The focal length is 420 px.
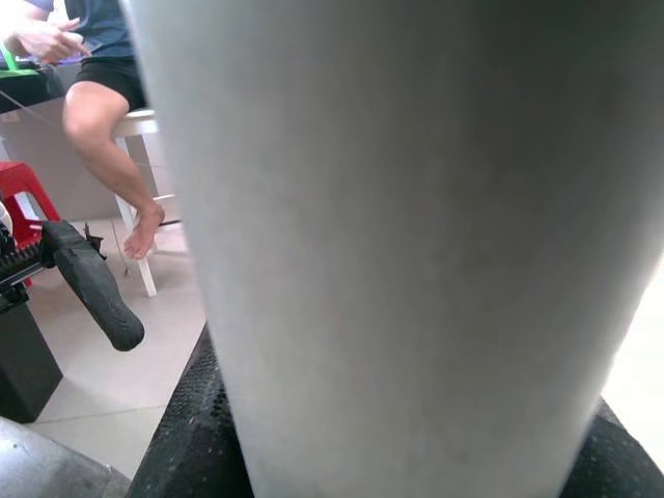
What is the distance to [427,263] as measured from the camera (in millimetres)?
46

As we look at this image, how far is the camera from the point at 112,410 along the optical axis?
3.143ft

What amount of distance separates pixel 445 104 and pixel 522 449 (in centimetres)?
4.7

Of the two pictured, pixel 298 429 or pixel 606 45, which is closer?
pixel 606 45

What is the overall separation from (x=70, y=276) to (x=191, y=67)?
0.183 metres

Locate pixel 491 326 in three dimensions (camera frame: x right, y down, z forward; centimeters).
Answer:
(1.8, 0.9, 4.8)

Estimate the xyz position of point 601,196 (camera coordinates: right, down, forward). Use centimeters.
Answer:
(2.8, -0.5, 4.4)

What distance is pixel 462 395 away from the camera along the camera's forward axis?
0.052m

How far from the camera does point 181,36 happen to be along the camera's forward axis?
0.044m

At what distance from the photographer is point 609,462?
62 mm

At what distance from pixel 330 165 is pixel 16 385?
3.628 feet

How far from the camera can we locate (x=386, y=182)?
0.043m

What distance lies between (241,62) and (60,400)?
1215 millimetres

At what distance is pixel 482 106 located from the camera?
0.130ft

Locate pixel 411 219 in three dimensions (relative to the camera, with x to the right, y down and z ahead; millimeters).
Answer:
(8, -3, 44)

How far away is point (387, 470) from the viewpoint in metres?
0.058

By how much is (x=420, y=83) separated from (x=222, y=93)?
0.83 inches

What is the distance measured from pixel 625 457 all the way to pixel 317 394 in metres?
0.047

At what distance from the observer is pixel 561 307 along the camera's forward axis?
0.159 feet
